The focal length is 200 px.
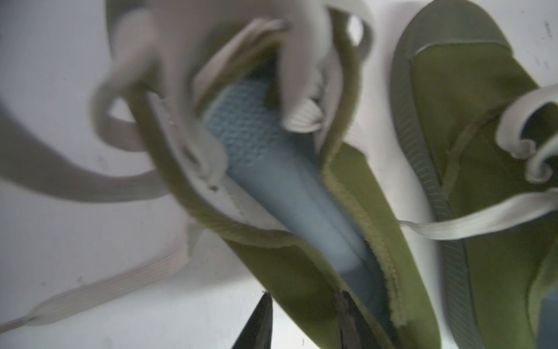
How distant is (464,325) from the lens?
0.138 metres

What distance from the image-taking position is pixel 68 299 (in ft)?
0.384

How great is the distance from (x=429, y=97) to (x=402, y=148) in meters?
0.038

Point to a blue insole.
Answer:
(272, 169)

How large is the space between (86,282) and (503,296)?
248 millimetres

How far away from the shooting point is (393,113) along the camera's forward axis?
0.527 ft

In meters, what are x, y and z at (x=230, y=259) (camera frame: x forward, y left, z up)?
(0.134, 0.041, -0.050)

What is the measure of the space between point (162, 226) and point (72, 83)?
10.6 centimetres

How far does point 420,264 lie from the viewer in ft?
0.501

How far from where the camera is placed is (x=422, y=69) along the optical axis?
141 mm

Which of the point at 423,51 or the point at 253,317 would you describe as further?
the point at 423,51

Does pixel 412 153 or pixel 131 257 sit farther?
pixel 412 153

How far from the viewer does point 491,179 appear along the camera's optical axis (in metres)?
0.109

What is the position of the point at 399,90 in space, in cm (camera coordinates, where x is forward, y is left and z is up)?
(15.3, -8.5, 6.8)

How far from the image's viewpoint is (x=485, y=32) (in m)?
0.151

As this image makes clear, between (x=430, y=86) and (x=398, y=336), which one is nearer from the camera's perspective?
(x=398, y=336)

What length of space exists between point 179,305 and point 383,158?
0.176 meters

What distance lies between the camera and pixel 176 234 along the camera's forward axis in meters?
0.130
